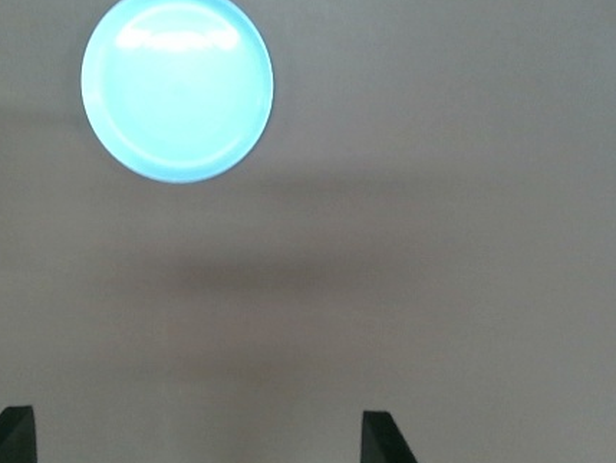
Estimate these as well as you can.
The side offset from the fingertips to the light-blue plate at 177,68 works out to 2 inches left.
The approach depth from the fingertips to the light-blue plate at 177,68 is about 16 inches.
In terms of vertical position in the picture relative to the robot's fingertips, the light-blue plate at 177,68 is further up.
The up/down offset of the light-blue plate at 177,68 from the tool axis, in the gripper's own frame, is 7 inches up.
